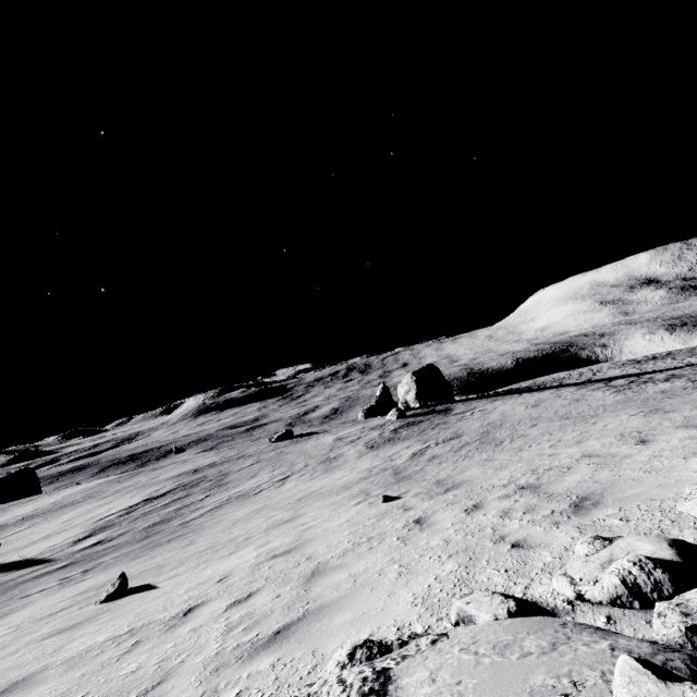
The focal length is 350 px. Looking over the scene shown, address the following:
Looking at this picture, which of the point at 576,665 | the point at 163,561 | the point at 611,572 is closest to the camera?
the point at 576,665

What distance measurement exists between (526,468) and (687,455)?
3216 mm

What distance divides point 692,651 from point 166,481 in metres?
39.5

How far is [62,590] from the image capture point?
10922 mm

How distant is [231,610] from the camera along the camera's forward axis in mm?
5035

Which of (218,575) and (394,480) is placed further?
(394,480)

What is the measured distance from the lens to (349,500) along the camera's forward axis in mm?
12000

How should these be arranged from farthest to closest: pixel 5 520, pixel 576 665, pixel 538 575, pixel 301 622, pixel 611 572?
pixel 5 520 → pixel 301 622 → pixel 538 575 → pixel 611 572 → pixel 576 665

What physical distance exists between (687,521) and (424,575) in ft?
8.69

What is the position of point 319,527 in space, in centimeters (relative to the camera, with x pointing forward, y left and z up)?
(923, 76, -474)

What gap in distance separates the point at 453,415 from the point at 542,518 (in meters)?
27.3

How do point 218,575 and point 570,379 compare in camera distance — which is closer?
point 218,575

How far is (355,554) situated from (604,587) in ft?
13.7

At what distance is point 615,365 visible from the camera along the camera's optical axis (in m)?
52.6

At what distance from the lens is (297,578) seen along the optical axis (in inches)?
217

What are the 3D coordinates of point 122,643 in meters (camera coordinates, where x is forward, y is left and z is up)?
(5.09, 3.30, -4.30)

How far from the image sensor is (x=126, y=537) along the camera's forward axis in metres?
17.9

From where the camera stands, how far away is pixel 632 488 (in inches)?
187

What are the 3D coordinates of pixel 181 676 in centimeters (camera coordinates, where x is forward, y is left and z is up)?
(350, 168, -330)

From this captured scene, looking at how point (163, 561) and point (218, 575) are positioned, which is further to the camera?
point (163, 561)

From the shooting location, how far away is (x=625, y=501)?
434 cm

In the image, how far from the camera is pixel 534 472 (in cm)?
767

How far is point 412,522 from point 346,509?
15.1ft
